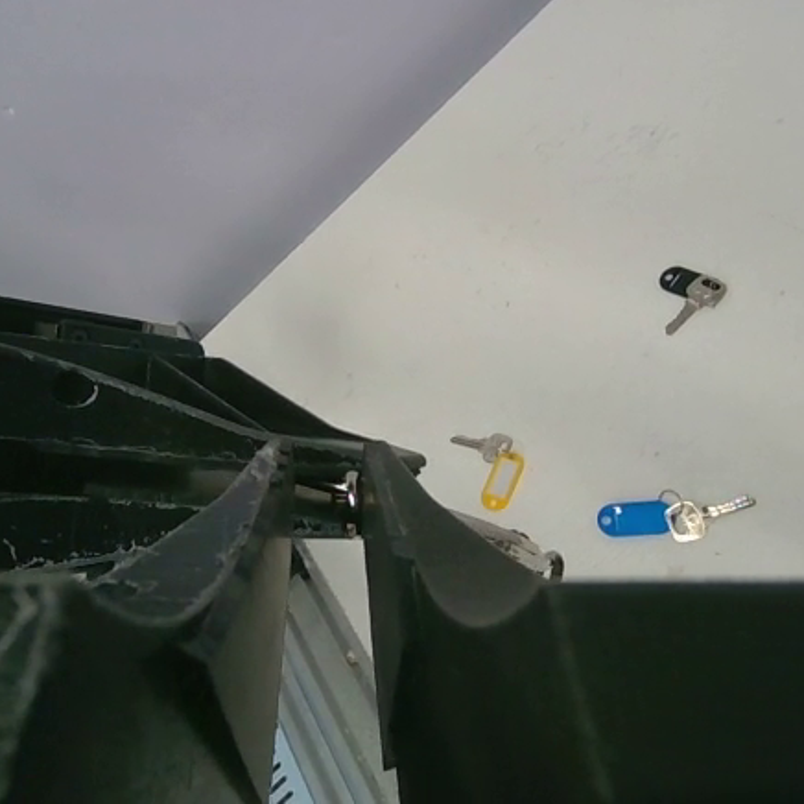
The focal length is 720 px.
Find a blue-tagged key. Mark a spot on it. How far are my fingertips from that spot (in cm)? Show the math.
Where the fingertips would meet: pixel (327, 451), depth ≈ 14.9 cm
Blue-tagged key: pixel (620, 519), depth ≈ 47.9 cm
Ahead = object depth - fingertip depth = 47.9 - 14.9 = 33.0 cm
Right of the fingertips ≈ 19.3 cm
Down from the fingertips ≈ 8.5 cm
Straight-line distance = √(ahead² + right² + down²) = √(33.0² + 19.3² + 8.5²) = 39.2 cm
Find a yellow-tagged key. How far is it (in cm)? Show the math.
Position in the image: (506, 472)
Opposite edges: (490, 510), (515, 452)
Span in pixels = √((515 - 490)² + (510 - 452)²) = 63 px
True span ≈ 4.9 cm
Depth = focal length · true span / span in pixels = 720 · 4.9 / 63 = 56.0 cm
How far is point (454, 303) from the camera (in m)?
0.669
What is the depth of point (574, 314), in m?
0.589
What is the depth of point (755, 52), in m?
0.622
